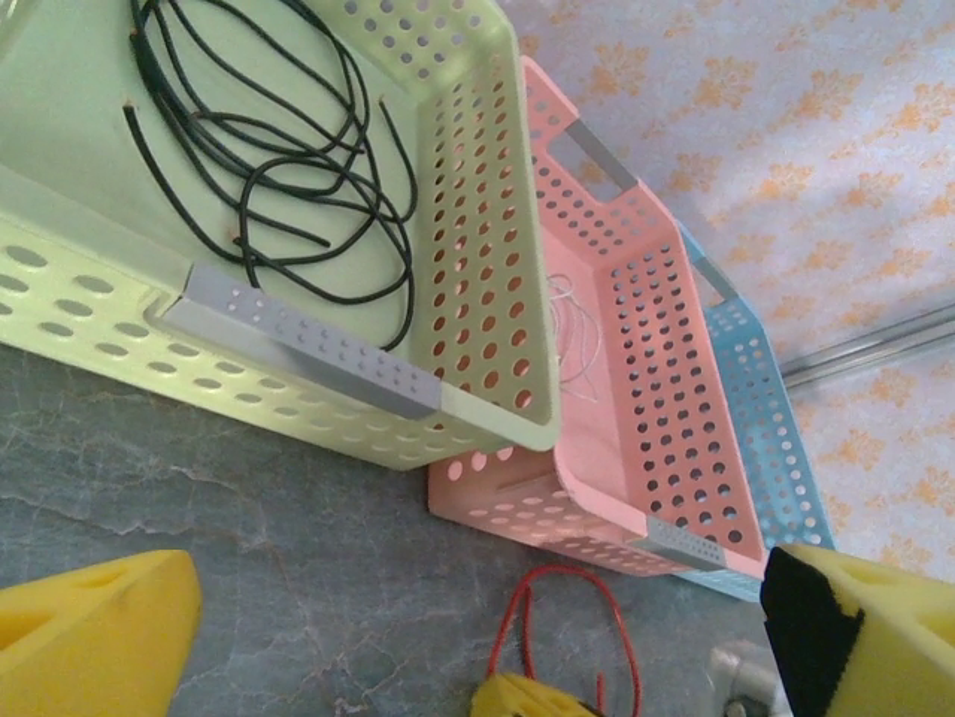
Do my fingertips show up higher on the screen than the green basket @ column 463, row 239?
No.
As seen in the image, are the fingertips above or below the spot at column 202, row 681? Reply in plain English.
In the image, the fingertips are above the spot at column 202, row 681.
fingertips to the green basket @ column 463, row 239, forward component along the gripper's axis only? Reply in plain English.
The forward distance from the fingertips along the gripper's pointing direction to the green basket @ column 463, row 239 is 0.239 metres.
